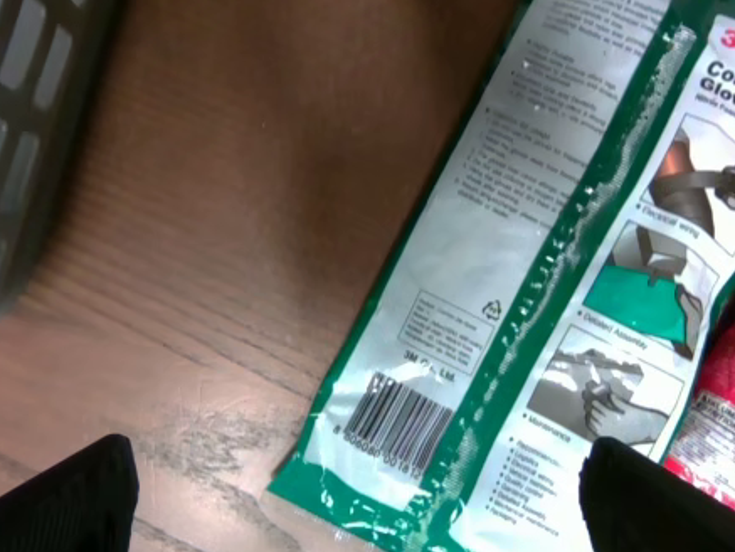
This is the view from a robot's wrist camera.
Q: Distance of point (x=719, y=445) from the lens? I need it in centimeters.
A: 21.4
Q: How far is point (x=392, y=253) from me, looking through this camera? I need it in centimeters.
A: 23.2
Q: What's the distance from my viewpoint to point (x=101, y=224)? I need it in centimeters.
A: 22.7
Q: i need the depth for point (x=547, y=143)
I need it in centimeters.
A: 22.1
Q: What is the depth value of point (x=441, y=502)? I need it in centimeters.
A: 22.1
